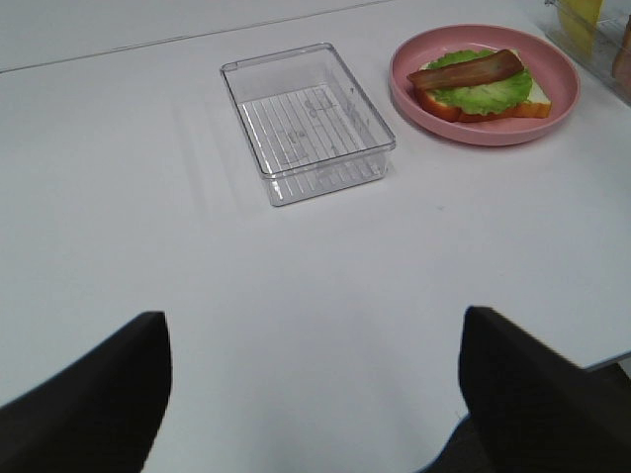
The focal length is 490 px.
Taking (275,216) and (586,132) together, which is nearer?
(275,216)

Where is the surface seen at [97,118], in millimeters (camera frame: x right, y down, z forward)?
(-250, -136, 558)

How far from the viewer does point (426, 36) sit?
60.6 centimetres

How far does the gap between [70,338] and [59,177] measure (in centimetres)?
19.1

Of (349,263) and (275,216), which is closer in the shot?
(349,263)

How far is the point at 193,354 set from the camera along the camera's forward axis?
37.9 cm

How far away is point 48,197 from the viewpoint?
0.483 meters

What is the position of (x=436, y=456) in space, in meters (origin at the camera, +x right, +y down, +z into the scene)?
(0.080, 0.146, 0.334)

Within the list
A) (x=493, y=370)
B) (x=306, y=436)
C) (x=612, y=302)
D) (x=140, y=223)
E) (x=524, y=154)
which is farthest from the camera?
(x=524, y=154)

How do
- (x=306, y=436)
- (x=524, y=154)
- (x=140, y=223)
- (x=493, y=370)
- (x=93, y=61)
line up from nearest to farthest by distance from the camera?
1. (x=493, y=370)
2. (x=306, y=436)
3. (x=140, y=223)
4. (x=524, y=154)
5. (x=93, y=61)

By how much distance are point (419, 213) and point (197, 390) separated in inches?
9.85

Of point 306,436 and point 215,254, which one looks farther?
point 215,254

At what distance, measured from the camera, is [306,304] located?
405 millimetres

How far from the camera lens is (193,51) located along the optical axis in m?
0.641

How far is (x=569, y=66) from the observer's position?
21.74 inches

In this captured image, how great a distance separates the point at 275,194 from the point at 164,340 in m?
0.357

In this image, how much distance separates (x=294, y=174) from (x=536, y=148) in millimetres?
266

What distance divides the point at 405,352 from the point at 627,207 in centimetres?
26.8

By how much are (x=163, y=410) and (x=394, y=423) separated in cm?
26.2

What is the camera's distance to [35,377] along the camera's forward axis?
14.59 inches

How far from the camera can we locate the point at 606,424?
0.072 m

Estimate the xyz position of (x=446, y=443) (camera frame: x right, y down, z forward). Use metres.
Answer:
(0.089, 0.140, 0.341)

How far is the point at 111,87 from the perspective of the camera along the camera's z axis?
23.40 inches
